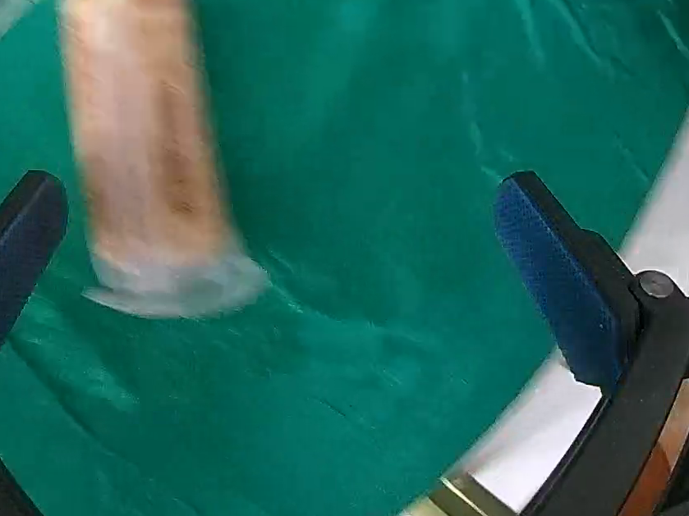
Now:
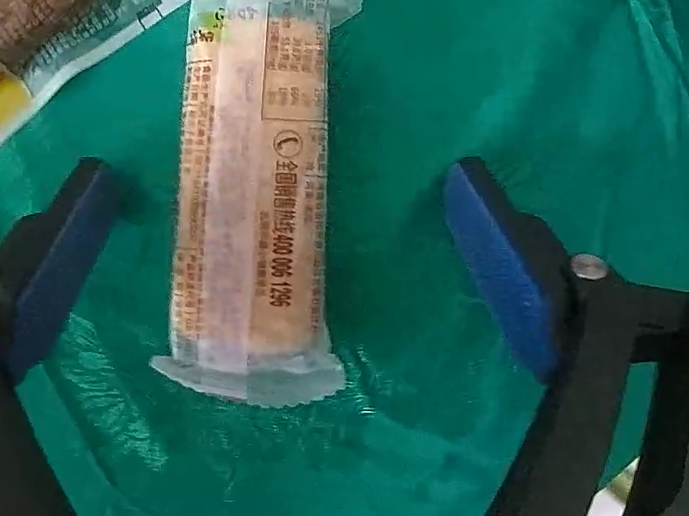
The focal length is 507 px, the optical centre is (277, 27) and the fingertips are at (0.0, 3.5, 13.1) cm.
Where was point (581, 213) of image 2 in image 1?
[448, 97]
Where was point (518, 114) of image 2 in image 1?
[375, 16]
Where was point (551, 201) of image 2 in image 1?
[418, 91]
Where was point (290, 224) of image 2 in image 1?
[182, 143]
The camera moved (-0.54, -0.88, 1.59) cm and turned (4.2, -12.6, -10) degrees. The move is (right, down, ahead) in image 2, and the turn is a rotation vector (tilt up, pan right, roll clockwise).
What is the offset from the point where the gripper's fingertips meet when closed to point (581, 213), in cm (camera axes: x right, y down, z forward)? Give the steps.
Same point in image 1: (448, 97)
Lens distortion: too large to triangulate
Depth by eye ≈ 11.3 cm
Right of the camera ≈ 8.2 cm
Down from the camera ≈ 5.1 cm
Offset = (right, down, depth) - fingertips = (8.2, 5.1, 11.3) - (0.0, 3.5, 13.1) = (8.2, 1.6, -1.8) cm
Between the fingers? no
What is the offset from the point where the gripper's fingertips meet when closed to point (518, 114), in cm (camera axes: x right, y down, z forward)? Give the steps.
Same point in image 1: (375, 16)
Lens distortion: too large to triangulate
Depth by eye ≈ 12.4 cm
Right of the camera ≈ 6.5 cm
Down from the camera ≈ 2.3 cm
Offset = (right, down, depth) - fingertips = (6.5, 2.3, 12.4) - (0.0, 3.5, 13.1) = (6.5, -1.2, -0.7) cm
Between the fingers? no
